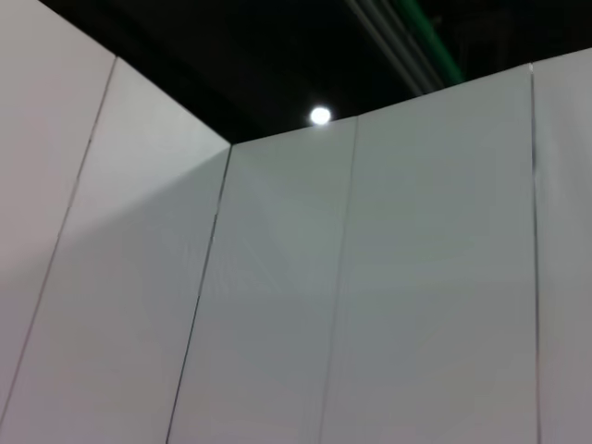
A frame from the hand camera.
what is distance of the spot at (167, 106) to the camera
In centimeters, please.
The spot at (167, 106) sits about 138.3 centimeters away.
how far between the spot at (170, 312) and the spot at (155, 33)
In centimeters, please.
252.5 centimeters
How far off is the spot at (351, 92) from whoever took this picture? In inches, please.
Somewhere near 143.0 inches.
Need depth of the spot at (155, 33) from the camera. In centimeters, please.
Somewhere near 338.0 centimeters.
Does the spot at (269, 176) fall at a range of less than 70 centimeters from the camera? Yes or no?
no
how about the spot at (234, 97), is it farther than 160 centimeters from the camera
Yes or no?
yes
